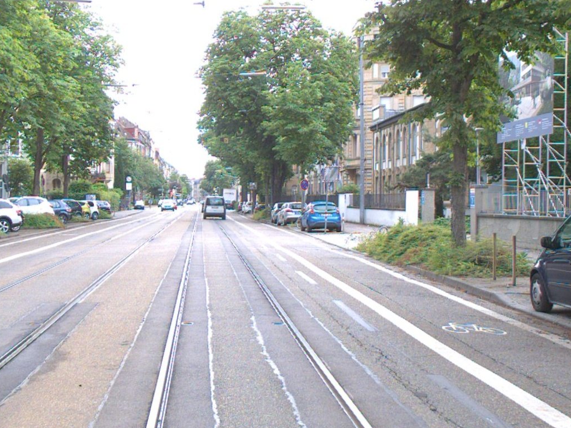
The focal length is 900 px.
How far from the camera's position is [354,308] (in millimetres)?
13218

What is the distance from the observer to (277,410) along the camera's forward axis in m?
6.57

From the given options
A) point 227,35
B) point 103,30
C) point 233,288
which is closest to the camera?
point 233,288

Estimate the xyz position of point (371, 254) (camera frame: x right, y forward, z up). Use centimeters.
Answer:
(258, 2745, -115)

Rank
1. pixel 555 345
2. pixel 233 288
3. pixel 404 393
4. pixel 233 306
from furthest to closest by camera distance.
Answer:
pixel 233 288 > pixel 233 306 > pixel 555 345 > pixel 404 393

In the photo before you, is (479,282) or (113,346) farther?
(479,282)

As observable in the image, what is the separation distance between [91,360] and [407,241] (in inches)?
664

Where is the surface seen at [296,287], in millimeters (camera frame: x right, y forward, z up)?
(192, 16298, -1254)

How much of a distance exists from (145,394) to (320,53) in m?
62.4

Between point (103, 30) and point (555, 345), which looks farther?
point (103, 30)

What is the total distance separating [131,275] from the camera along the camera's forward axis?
706 inches

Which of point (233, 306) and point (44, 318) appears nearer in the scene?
point (44, 318)

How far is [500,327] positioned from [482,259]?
839 cm

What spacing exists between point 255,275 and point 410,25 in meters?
7.10

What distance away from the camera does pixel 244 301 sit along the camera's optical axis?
13877 millimetres

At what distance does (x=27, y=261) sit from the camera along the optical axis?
71.5 feet

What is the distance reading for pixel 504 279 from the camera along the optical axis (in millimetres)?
18228

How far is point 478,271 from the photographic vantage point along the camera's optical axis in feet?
63.2

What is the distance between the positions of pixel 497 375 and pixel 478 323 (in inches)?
152

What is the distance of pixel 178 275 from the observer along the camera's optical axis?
18235mm

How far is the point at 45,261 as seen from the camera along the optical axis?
22.0 m

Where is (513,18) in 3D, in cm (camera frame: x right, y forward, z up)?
(505, 2046, 417)

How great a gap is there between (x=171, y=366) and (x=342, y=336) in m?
2.76
